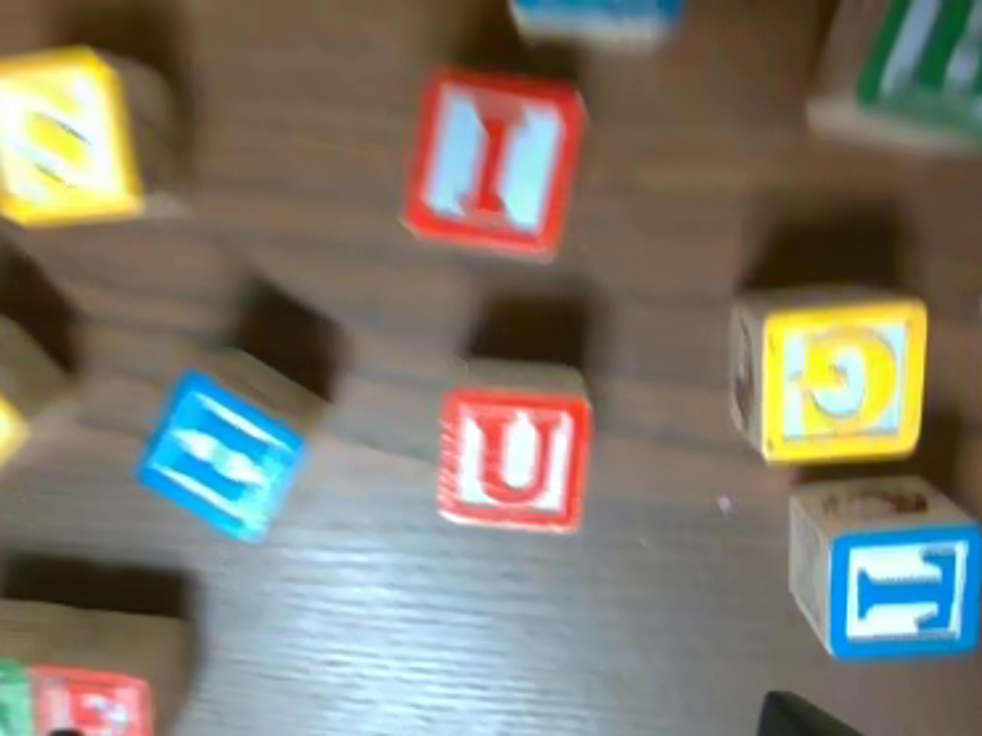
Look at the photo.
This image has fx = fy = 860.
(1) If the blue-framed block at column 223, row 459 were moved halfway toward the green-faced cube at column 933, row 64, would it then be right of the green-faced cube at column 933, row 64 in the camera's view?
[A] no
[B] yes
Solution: [A]
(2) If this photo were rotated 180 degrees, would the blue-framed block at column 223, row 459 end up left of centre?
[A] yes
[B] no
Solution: [B]
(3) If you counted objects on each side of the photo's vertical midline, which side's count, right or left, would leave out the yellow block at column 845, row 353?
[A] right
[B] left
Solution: [B]
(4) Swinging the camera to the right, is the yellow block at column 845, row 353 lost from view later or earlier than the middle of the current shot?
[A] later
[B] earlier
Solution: [A]
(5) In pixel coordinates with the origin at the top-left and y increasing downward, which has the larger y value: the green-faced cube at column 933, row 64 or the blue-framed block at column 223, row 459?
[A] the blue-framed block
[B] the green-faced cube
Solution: [A]
